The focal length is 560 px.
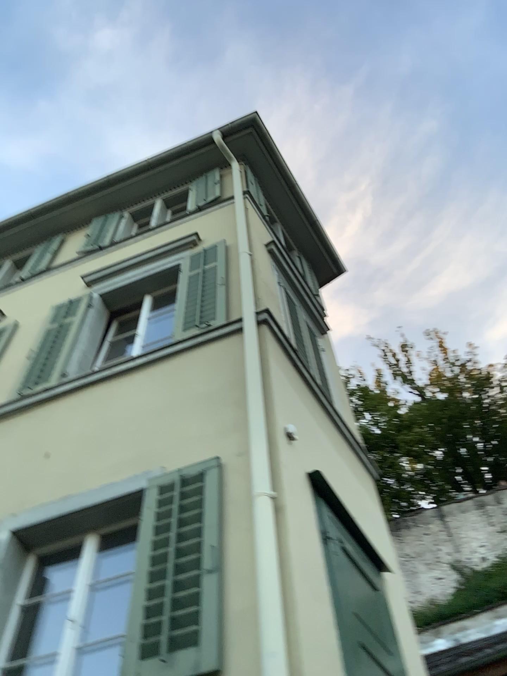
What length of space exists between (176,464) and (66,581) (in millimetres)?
1167

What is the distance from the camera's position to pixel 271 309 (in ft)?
15.3

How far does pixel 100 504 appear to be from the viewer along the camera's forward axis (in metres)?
3.45

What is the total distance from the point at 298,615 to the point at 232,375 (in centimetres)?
188

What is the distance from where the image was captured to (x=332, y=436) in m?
4.63

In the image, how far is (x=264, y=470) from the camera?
3004 mm

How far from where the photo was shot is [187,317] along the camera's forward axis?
16.1ft

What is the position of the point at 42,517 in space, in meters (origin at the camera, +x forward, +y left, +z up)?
(3.56, 1.32, -1.17)

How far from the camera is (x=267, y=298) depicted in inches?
187

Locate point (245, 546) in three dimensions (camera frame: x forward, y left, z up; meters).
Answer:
(2.73, 0.03, -1.04)

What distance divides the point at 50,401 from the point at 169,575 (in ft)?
7.79

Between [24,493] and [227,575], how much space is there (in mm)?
1863

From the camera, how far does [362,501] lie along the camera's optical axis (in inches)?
183

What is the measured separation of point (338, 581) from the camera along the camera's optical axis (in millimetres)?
3064

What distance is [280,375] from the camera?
3.98m

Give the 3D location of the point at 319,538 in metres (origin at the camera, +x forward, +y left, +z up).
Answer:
(3.15, -0.38, -1.16)

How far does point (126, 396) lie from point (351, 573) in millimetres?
2050

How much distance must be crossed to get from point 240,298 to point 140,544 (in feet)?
7.07
